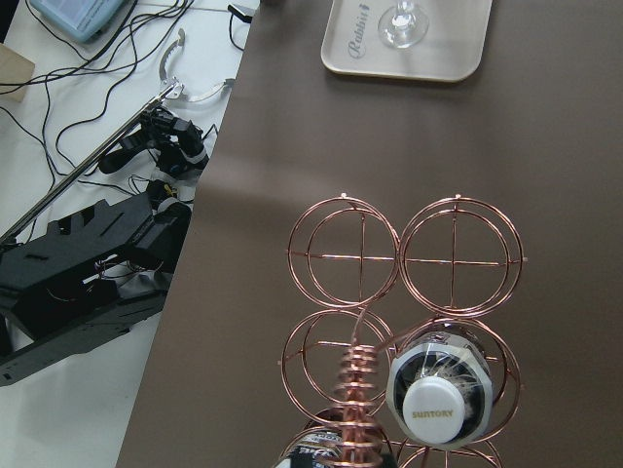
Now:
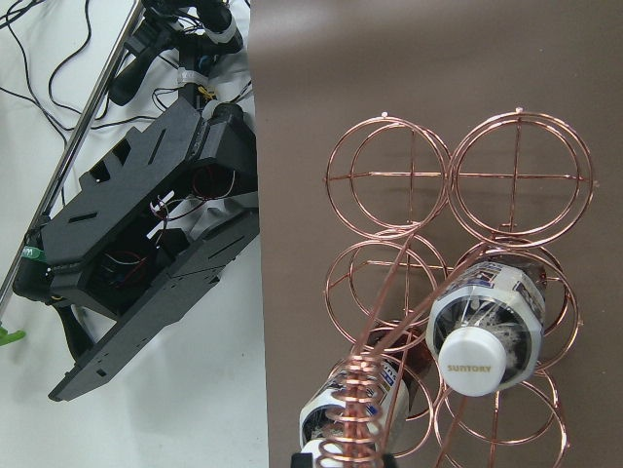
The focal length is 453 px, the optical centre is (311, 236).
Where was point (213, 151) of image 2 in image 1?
[147, 244]
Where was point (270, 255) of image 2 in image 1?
[162, 330]
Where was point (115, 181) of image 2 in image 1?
[71, 238]
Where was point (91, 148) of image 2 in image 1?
[71, 196]
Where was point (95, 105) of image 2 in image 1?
[87, 166]
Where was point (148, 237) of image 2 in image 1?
[83, 282]
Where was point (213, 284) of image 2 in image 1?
[122, 333]
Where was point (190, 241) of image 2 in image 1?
[116, 295]
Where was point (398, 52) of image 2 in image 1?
[291, 222]
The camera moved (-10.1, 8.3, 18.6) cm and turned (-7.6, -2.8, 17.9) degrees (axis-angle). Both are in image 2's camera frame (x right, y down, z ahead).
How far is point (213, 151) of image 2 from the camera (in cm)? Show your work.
Same point in image 1: (147, 244)
Lens distortion: small
With the camera's turn undone = (147, 244) rotated by (7.6, 2.8, -17.9) degrees = (172, 231)
Shift in y = 231 − 151 = 80 px
Pixels from centre = 231 − 236 = -5 px
Depth = (focal length × move down − pixels from centre × move ahead) / shift = (453 × 8.3 − (-5) × 18.6) / 80 = (3759.9 − (-93)) / 80 = 3852.9 / 80 = 48.2 cm
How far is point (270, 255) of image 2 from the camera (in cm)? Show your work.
Same point in image 1: (162, 330)
Lens distortion: small
With the camera's turn undone = (162, 330) rotated by (7.6, 2.8, -17.9) degrees = (215, 305)
Shift in x = 215 − 270 = -55 px
Pixels from centre = 215 − 311 = -96 px
Depth = (focal length × move right − pixels from centre × move ahead) / shift = (453 × (-10.1) − (-96) × 18.6) / (-55) = (-4575.3 − (-1785.6)) / (-55) = -2789.7 / (-55) = 50.7 cm
